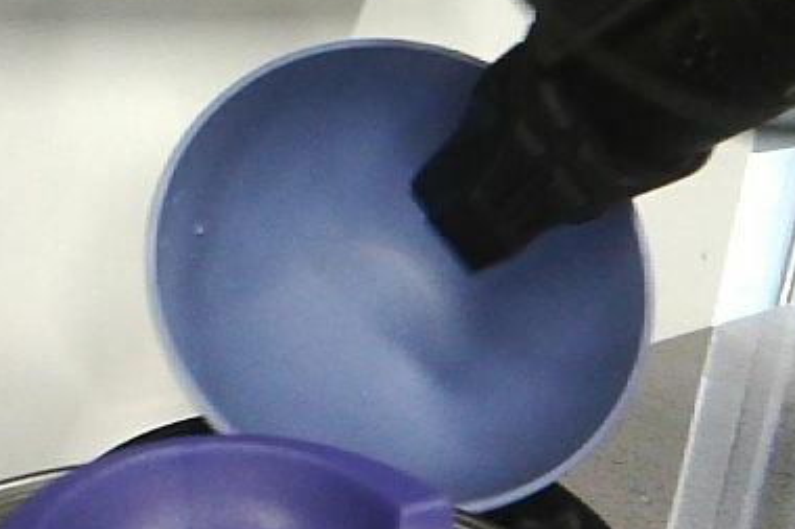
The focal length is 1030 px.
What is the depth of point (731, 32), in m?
0.24
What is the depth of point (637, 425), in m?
0.68
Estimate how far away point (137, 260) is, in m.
0.52
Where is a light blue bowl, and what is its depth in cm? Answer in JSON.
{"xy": [323, 320], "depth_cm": 34.1}
